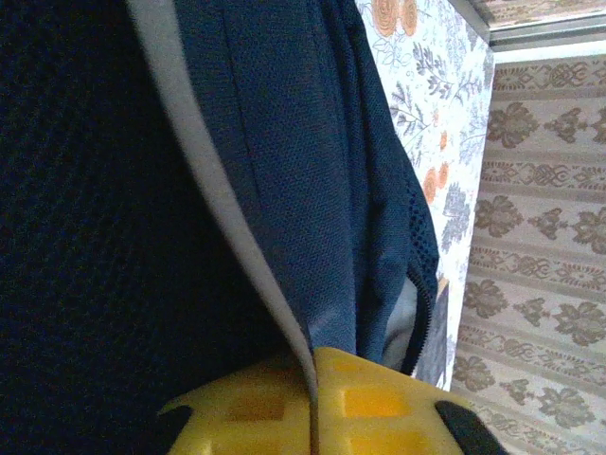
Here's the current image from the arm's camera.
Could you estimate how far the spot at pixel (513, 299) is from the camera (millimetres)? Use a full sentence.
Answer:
The spot at pixel (513, 299) is at a depth of 590 millimetres.
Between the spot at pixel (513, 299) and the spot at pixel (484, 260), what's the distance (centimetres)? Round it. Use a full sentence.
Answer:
The straight-line distance between the spot at pixel (513, 299) and the spot at pixel (484, 260) is 7 centimetres.
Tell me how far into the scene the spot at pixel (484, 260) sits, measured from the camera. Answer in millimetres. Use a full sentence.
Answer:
In this image, the depth of the spot at pixel (484, 260) is roughly 609 millimetres.
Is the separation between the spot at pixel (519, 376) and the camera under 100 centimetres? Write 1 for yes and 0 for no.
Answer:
1
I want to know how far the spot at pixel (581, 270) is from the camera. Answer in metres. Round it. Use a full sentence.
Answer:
The camera sees the spot at pixel (581, 270) at a depth of 0.53 metres.
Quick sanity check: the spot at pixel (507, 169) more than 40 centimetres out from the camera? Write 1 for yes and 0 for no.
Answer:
1
